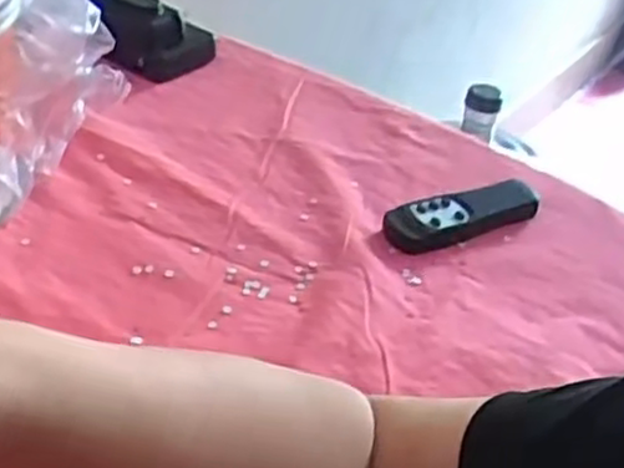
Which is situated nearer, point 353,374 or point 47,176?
point 353,374

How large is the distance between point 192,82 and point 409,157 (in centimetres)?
20.1

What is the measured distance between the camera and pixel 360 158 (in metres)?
0.663

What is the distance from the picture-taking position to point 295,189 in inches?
24.58

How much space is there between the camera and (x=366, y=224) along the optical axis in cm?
60.1

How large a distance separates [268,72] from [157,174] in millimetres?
196

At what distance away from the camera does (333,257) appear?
564 mm

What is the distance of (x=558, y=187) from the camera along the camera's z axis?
650 mm

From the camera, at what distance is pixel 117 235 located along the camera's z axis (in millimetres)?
558

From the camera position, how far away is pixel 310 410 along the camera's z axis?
0.323 m

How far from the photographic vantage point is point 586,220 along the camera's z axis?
0.628 metres

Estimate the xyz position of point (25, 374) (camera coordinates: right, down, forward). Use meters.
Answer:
(-0.072, 0.035, 0.220)

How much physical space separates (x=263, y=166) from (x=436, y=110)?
1.525 meters

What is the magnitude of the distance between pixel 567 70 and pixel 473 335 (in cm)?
225.9

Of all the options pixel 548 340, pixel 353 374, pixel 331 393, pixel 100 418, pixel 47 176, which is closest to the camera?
pixel 100 418

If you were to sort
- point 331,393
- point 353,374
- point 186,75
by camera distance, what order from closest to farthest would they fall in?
point 331,393 < point 353,374 < point 186,75

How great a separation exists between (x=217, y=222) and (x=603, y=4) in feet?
7.762

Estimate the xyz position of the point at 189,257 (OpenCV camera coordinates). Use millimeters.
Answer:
(-76, 14, 550)

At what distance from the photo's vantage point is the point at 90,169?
608mm

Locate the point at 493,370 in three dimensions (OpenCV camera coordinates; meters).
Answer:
(0.100, 0.075, 0.488)

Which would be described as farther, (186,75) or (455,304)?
(186,75)

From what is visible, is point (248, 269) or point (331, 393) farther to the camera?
point (248, 269)
